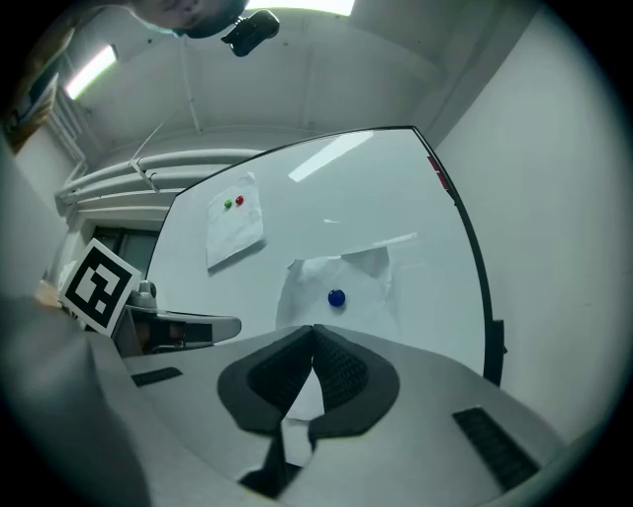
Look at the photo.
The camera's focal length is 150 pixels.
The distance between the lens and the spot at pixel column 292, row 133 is 157.8 centimeters.
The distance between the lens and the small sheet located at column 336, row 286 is 25.7 centimeters.
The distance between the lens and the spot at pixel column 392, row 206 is 28.4 centimeters.
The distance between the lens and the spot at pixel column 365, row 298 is 23.8 centimeters.
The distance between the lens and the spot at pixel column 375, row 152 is 35.0 centimeters.
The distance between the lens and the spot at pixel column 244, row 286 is 31.2 centimeters.
